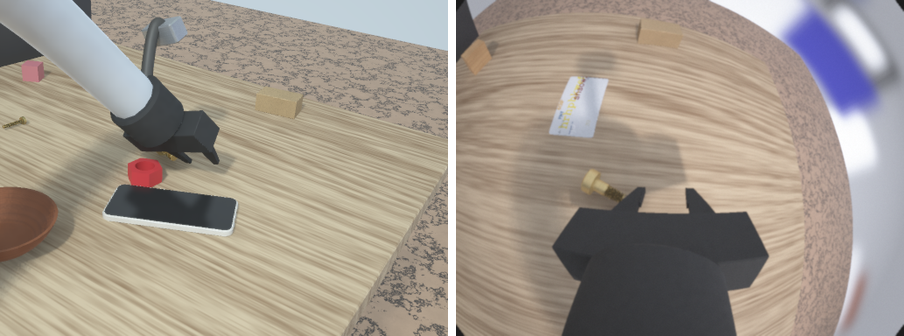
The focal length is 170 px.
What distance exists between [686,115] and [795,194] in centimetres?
22.6

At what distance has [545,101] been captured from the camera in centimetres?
14.8

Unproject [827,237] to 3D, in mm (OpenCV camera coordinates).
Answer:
(2122, 1003, 1644)

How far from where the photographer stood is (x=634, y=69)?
201mm

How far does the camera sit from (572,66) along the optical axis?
17.1cm

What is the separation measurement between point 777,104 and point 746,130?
14.7 centimetres

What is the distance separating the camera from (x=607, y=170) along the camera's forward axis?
0.518 ft

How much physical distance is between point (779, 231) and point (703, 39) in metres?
0.386

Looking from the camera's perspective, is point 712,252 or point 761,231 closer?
point 712,252

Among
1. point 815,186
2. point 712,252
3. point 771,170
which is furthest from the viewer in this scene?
point 815,186

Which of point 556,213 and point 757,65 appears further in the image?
point 757,65

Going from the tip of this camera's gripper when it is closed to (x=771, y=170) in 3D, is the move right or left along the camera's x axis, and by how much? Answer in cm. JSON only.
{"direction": "right", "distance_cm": 15.5}

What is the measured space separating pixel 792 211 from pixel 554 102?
1.238 ft

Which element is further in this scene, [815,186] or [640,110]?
[815,186]

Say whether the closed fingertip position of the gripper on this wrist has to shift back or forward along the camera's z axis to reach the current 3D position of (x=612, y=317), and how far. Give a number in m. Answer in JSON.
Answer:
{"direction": "back", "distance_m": 0.129}

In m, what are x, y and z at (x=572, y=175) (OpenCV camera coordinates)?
(-0.105, 0.007, 0.144)

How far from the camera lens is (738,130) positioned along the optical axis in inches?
9.19

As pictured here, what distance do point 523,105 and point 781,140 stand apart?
39.9cm

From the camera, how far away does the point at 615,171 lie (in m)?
0.160

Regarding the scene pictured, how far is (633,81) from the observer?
19.6 cm

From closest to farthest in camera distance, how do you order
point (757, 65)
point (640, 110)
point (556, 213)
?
point (556, 213) < point (640, 110) < point (757, 65)

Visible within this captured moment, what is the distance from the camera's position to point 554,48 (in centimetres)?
16.7

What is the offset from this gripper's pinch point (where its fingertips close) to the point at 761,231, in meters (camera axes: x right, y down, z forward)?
(0.125, 0.065, 0.042)

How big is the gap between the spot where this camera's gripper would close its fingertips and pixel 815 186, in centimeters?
241.9

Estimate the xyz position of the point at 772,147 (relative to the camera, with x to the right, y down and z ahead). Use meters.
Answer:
(0.153, -0.034, 0.252)

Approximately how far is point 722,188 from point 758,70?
0.310m

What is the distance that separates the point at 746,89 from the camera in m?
0.273
